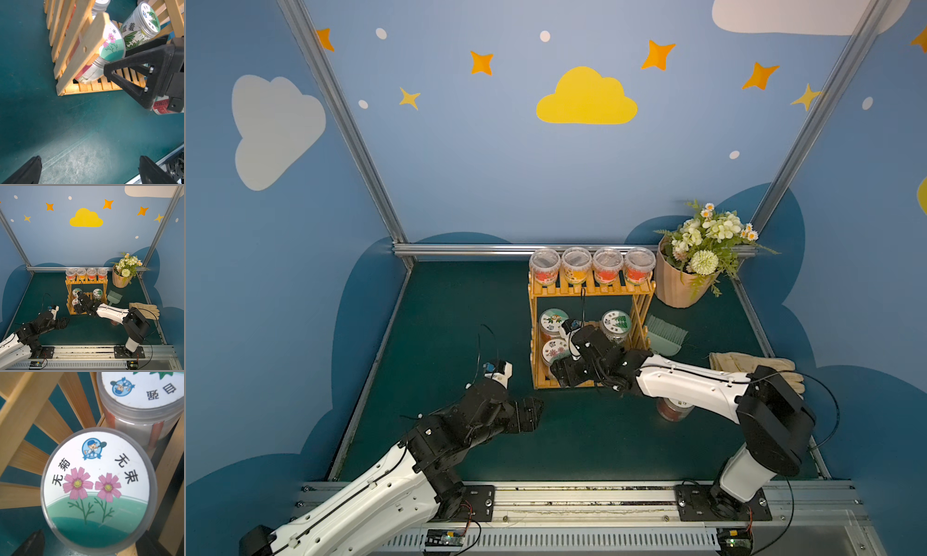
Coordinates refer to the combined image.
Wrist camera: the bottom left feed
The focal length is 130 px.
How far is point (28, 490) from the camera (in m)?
0.127
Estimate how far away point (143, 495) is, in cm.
8.3
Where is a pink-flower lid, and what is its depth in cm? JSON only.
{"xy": [97, 489], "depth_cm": 9.1}
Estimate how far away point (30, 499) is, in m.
0.135
